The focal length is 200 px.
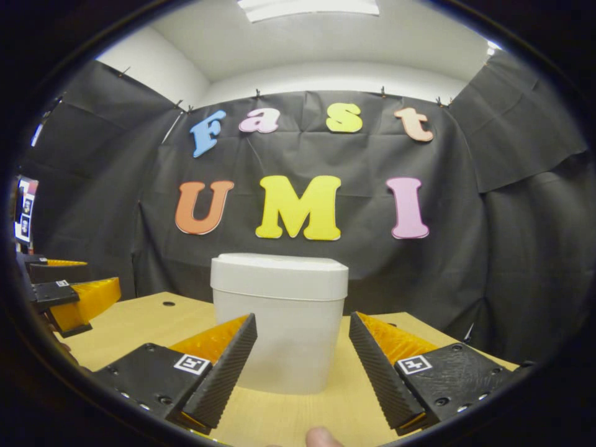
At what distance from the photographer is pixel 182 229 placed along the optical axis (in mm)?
849

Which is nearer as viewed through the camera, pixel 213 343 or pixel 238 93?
pixel 213 343

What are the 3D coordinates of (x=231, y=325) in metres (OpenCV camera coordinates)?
(-0.052, 0.087, 0.127)

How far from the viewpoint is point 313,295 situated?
0.785 feet

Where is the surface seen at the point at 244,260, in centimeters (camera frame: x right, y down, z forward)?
(-7.2, 5.5, 25.4)

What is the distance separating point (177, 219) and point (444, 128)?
1513 mm

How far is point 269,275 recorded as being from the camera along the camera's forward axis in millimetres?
244

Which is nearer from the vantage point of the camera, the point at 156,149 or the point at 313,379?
the point at 313,379

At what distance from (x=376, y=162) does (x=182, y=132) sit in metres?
1.22

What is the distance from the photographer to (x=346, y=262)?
0.74 meters

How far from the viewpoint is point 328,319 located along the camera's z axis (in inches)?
9.26

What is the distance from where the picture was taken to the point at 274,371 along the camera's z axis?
0.22 m

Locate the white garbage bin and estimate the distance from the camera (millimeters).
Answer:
(279, 323), 235 millimeters

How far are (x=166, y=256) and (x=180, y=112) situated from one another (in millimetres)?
1196

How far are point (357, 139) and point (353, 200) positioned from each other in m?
0.36

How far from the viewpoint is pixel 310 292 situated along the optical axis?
0.787ft

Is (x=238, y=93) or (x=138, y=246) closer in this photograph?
(x=138, y=246)

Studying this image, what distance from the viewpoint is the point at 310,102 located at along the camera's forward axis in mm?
942
